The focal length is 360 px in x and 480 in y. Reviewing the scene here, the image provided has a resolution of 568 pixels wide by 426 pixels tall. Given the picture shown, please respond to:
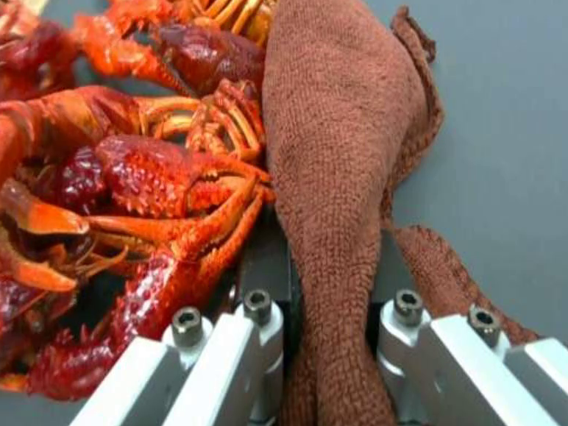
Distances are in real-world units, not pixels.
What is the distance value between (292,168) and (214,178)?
3.1 cm

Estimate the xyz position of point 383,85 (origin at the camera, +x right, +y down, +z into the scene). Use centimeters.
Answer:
(3.8, -3.6, 13.6)

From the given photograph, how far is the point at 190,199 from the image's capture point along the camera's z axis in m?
0.127

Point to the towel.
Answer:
(338,167)

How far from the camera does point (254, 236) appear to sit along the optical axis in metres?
0.119

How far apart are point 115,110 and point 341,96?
0.089m

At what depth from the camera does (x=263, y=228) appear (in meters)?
0.122

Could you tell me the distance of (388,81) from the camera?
0.450 feet

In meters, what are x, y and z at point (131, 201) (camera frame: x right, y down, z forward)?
(-0.054, -0.003, 0.126)

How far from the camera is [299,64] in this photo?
0.438ft

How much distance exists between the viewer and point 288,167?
12.0 cm

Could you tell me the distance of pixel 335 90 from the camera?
12.9 cm

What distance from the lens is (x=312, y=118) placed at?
123 mm
